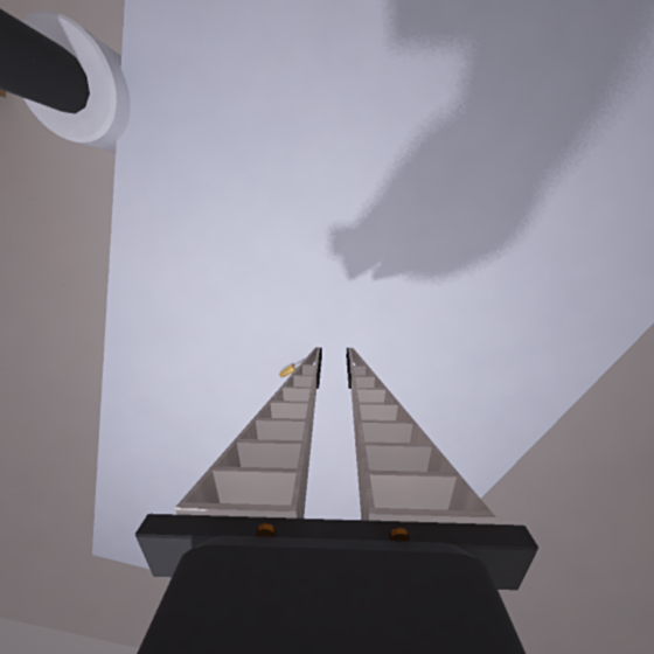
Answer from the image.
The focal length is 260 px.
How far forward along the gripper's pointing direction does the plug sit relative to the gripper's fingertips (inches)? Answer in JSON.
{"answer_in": 5.2}
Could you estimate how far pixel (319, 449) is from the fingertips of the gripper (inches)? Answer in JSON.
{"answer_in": 11.3}
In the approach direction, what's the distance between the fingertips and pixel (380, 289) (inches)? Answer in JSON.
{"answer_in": 5.5}
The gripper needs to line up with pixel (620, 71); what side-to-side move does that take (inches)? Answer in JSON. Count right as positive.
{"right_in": 9.6}
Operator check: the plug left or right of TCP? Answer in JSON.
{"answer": "left"}
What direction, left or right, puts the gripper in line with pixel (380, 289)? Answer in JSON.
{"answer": "right"}
